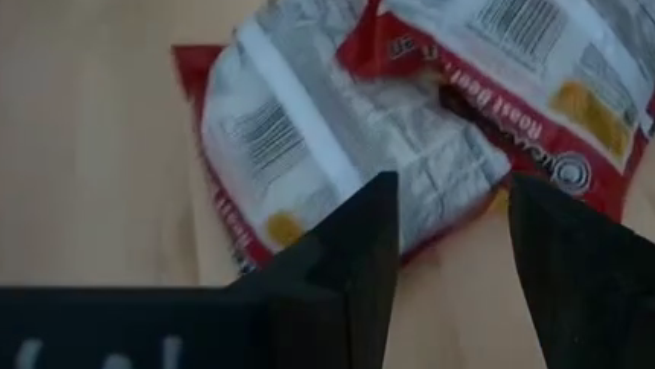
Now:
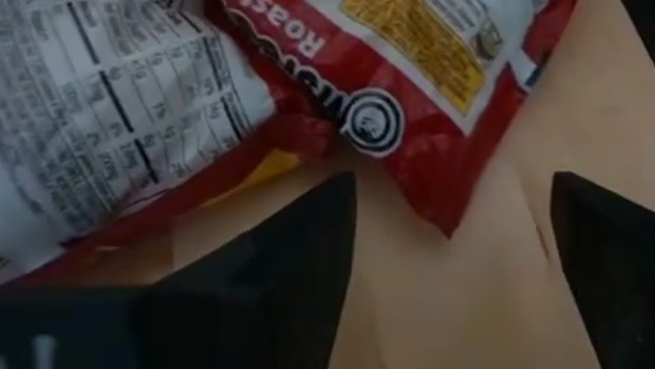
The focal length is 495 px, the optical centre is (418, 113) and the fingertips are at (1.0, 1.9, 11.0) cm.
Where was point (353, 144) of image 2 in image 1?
[559, 187]
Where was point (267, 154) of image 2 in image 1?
[497, 194]
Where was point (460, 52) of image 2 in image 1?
[617, 124]
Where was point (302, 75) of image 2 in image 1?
[529, 149]
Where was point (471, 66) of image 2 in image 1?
[623, 132]
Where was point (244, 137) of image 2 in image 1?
[492, 187]
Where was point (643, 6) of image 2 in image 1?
out of view
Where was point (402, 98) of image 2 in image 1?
[588, 157]
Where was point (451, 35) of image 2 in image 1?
[611, 115]
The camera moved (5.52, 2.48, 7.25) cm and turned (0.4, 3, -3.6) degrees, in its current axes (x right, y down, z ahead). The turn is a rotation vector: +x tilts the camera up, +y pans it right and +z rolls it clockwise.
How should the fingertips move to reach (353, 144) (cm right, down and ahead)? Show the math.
Match in image 1: (559, 187)
Lens distortion: small
With the camera's turn undone = (559, 187) rotated by (-0.4, -3, 3.6) degrees = (527, 197)
Parallax in x = 527 - 353 = 174 px
Pixels from centre = 527 - 418 = 109 px
Depth = (focal length × move right - pixels from centre × move ahead) / parallax = (495 × 5.52 - 109 × 7.25) / 174 = (2732.4 - 790.25) / 174 = 1942.15 / 174 = 11.2 cm
Right of the camera = (x - centre x) × depth / focal length = (353 - 418) × 11.2 / 495 = -1.5 cm
Down from the camera = (y - centre y) × depth / focal length = (144 - 113) × 11.2 / 495 = 0.7 cm
From the fingertips = (right, down, depth) - fingertips = (-1.5, 0.7, 11.2) - (1.0, 1.9, 11.0) = (-2.5, -1.2, 0.2) cm
Between the fingers? maybe
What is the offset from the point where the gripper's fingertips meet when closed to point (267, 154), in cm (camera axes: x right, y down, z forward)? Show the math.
Match in image 1: (497, 194)
Lens distortion: small
With the camera's turn undone = (497, 194) rotated by (-0.4, -3, 3.6) degrees = (465, 201)
Parallax in x = 465 - 267 = 198 px
Pixels from centre = 465 - 418 = 47 px
Depth = (focal length × move right - pixels from centre × move ahead) / parallax = (495 × 5.52 - 47 × 7.25) / 198 = (2732.4 - 340.75) / 198 = 2391.65 / 198 = 12.1 cm
Right of the camera = (x - centre x) × depth / focal length = (267 - 418) × 12.1 / 495 = -3.7 cm
Down from the camera = (y - centre y) × depth / focal length = (154 - 113) × 12.1 / 495 = 1.0 cm
From the fingertips = (right, down, depth) - fingertips = (-3.7, 1.0, 12.1) - (1.0, 1.9, 11.0) = (-4.7, -0.9, 1.1) cm
Between the fingers? maybe
